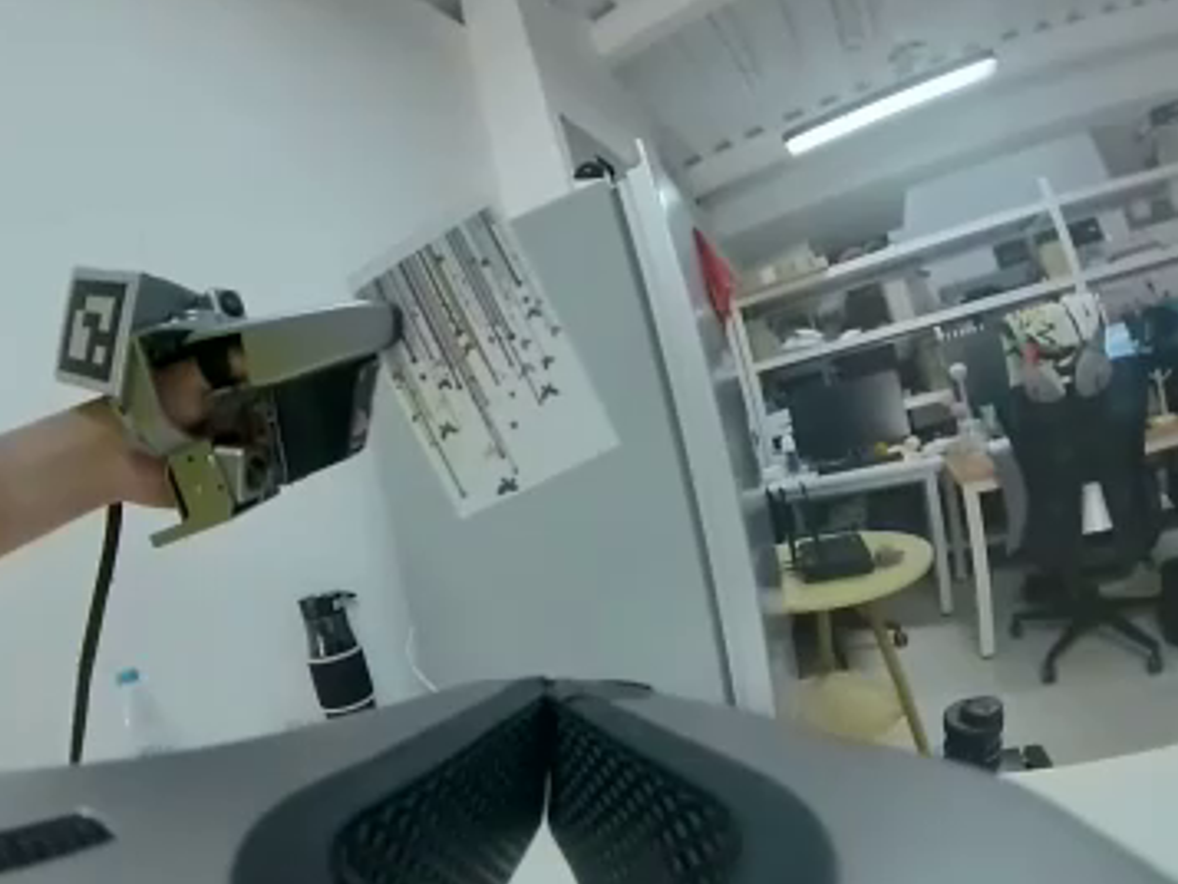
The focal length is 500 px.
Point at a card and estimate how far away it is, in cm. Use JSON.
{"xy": [483, 367], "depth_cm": 23.7}
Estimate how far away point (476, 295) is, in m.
0.233
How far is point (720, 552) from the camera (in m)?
0.549
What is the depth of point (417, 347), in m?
0.241
